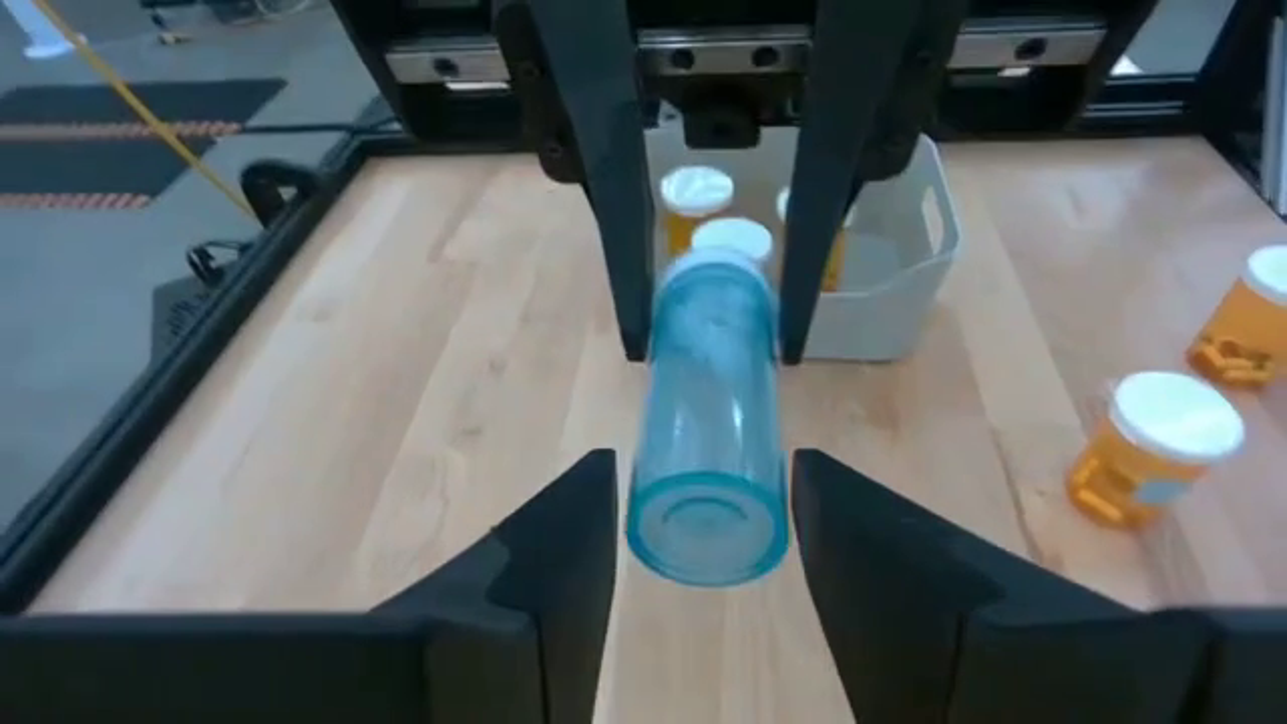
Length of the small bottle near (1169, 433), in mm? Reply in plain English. Measured end to end, the small bottle near (1169, 433) is approximately 76 mm.
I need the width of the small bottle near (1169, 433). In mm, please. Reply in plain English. Edge to edge, the small bottle near (1169, 433) spans 48 mm.
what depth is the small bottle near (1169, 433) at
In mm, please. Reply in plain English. The picture puts the small bottle near (1169, 433) at a depth of 260 mm.
